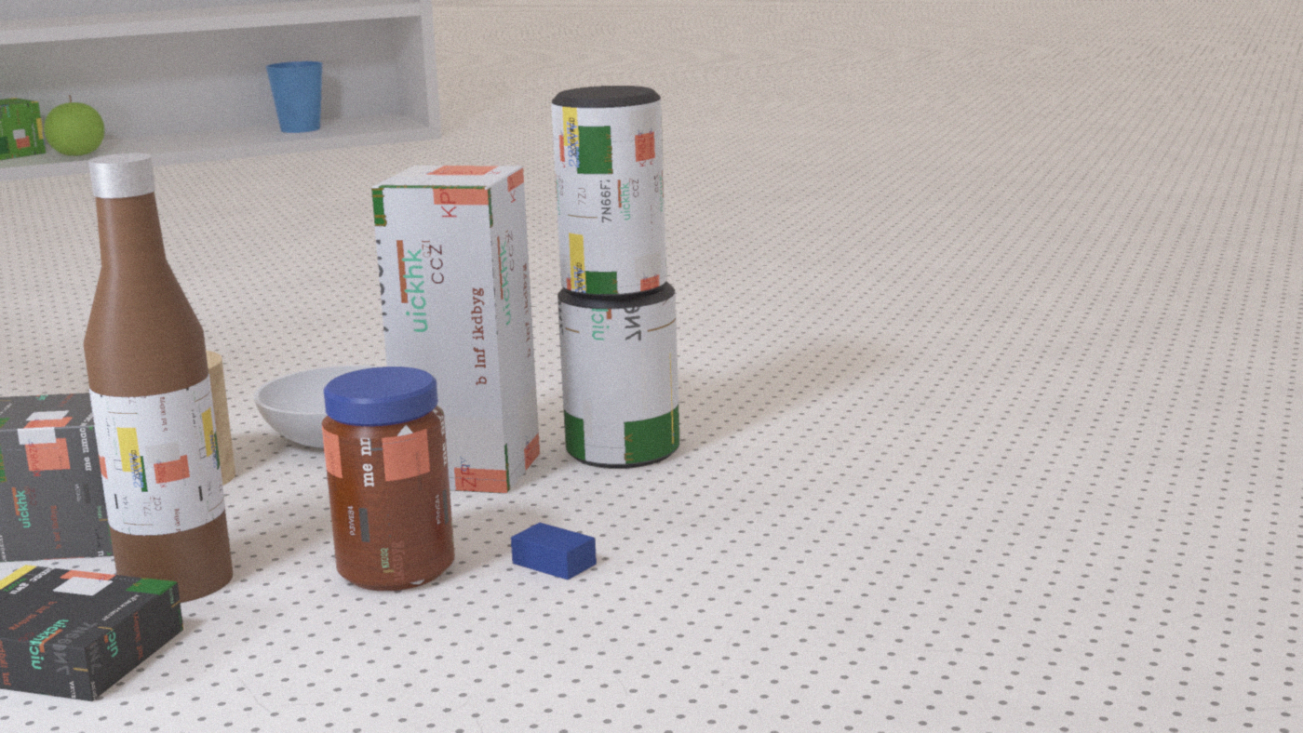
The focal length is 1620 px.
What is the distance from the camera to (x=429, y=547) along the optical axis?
85.4cm

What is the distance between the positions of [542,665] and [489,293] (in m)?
0.259

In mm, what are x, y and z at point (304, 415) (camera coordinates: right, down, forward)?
(-222, 31, 1037)

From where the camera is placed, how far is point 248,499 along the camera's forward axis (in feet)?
3.249

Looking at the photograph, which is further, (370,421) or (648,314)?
(648,314)

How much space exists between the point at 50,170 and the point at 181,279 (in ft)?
2.225

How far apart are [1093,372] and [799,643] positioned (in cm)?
47.8

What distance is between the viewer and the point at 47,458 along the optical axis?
895mm

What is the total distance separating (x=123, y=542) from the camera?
0.846 metres

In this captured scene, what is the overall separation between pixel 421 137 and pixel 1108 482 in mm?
1495

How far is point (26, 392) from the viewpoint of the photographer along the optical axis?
1.217m

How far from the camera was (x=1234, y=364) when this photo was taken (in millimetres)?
1179

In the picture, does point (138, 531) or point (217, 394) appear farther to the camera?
point (217, 394)

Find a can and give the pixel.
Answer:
[610, 191]

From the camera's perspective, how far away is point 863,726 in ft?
2.321

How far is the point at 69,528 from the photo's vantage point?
0.908 m

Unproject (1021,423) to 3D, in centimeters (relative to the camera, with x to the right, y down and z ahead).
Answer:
(24.5, 3.8, 107.3)

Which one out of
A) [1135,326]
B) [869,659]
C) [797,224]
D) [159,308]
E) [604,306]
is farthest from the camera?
[797,224]

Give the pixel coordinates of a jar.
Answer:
(387, 478)
